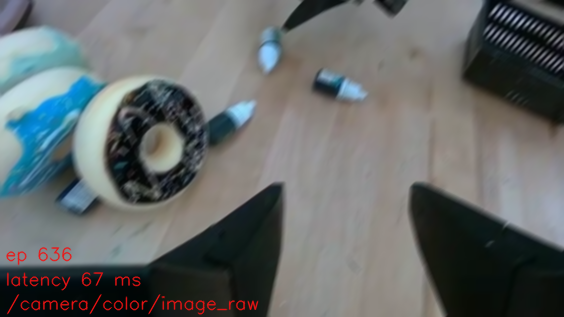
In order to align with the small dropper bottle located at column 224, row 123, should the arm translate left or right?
Left.
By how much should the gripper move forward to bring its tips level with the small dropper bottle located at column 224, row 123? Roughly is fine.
6 inches.
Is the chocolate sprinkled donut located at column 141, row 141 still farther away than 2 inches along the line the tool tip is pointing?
Yes.
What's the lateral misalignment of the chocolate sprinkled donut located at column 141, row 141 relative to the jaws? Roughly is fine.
Left 4 inches.
